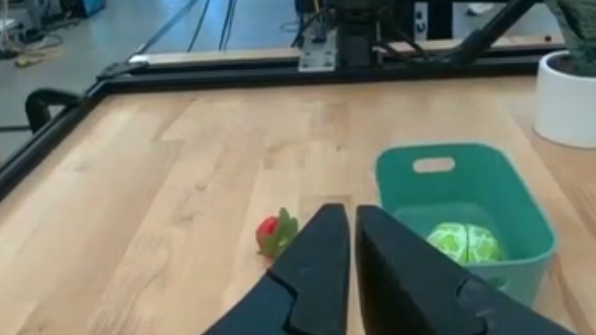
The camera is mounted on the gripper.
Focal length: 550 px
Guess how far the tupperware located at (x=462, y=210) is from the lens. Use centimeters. Its depth is about 46.6 cm.
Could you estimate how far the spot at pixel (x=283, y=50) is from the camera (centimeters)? It's 87.7 cm away.
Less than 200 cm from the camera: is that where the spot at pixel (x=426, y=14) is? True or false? true
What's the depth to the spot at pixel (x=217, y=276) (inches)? Roughly 17.0 in.
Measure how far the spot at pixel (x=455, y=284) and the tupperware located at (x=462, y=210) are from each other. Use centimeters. About 41.2 cm apart.
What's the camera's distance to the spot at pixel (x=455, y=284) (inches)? Approximately 2.9 in.
